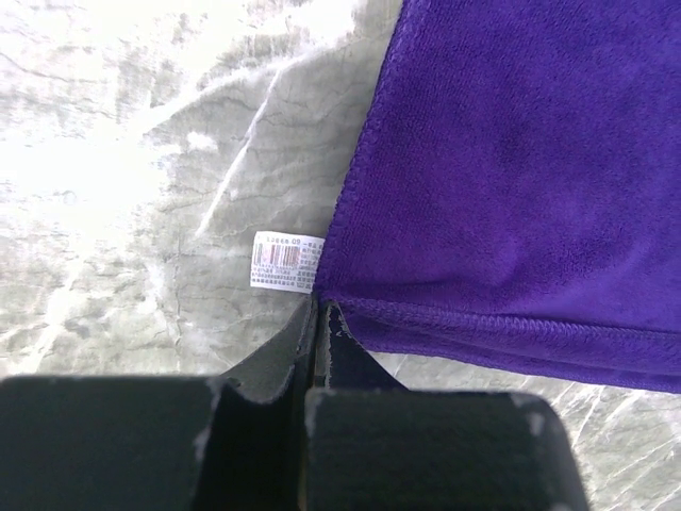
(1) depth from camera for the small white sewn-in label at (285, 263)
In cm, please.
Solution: Roughly 15.2cm from the viewpoint.
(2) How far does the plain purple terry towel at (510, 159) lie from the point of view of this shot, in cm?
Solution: Looks like 15.2cm.
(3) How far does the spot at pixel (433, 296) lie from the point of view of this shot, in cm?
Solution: 16.9cm from the camera.
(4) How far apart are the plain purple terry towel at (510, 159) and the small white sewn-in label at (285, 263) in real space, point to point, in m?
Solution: It's about 0.090m.
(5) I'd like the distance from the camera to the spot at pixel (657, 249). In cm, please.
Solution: Maybe 18.4cm.
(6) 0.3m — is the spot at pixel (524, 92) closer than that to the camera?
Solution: yes
